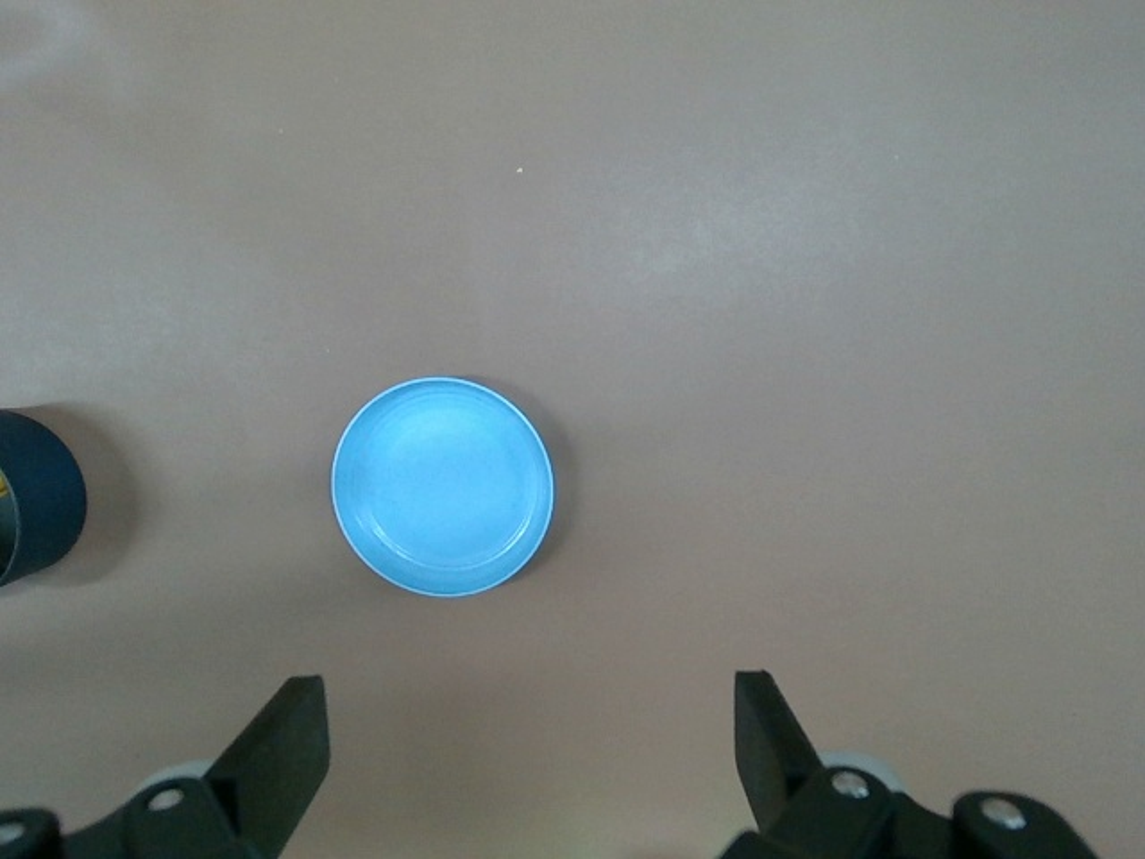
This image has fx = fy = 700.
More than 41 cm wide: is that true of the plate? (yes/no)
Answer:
no
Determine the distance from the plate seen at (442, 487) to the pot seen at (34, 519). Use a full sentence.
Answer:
The actual distance between the plate and the pot is close to 34.6 cm.
